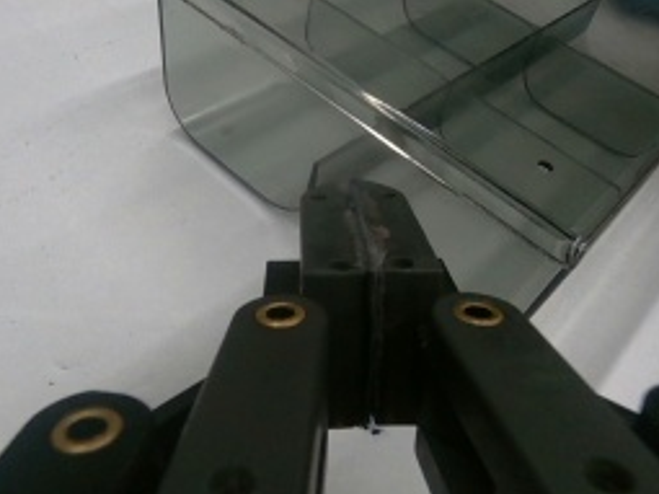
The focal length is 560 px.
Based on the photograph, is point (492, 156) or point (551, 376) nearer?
point (551, 376)

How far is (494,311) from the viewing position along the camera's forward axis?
0.079 m

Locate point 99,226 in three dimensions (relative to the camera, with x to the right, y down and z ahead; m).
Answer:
(-0.060, -0.005, 0.144)

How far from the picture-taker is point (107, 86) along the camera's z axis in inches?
7.12

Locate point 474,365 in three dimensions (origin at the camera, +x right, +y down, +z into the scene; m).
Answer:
(0.017, 0.014, 0.067)

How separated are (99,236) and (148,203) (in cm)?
1.7

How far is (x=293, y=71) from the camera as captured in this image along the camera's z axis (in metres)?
0.125

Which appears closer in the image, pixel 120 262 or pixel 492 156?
pixel 120 262

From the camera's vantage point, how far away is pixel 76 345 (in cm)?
12.2

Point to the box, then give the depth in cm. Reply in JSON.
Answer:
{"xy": [469, 99], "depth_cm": 19.3}

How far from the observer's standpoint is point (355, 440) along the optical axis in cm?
12.1

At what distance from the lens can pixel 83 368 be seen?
11.9cm

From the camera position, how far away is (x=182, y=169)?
16.3 centimetres

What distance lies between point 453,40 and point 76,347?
0.644 feet

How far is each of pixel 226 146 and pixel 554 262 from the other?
9.6 cm

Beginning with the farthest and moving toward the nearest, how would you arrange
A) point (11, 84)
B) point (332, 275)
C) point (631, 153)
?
point (631, 153) > point (11, 84) > point (332, 275)

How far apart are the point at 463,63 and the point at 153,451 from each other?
210 millimetres

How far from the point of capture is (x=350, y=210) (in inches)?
4.13
